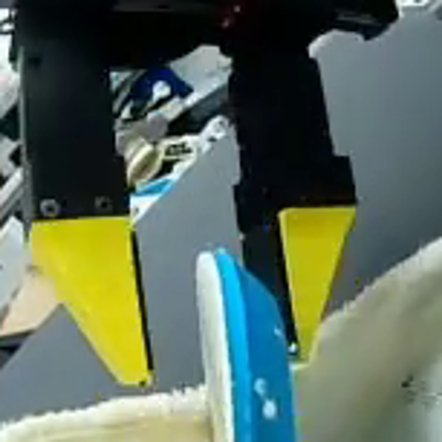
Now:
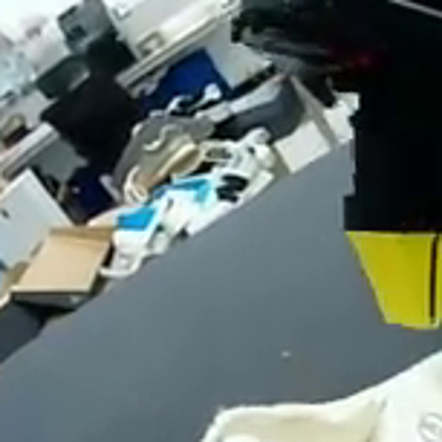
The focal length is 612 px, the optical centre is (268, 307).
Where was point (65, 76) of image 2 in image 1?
[25, 116]
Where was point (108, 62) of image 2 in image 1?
hidden
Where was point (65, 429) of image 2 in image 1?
out of view
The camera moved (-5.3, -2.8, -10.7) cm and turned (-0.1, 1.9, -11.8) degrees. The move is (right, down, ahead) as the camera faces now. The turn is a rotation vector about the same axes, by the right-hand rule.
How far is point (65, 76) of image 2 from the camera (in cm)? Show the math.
Match in image 1: (25, 116)
Lens distortion: too large to triangulate
Depth ≈ 310.6 cm
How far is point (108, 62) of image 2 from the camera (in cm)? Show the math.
Match in image 1: hidden, so can't triangulate
Depth ≈ 409.2 cm
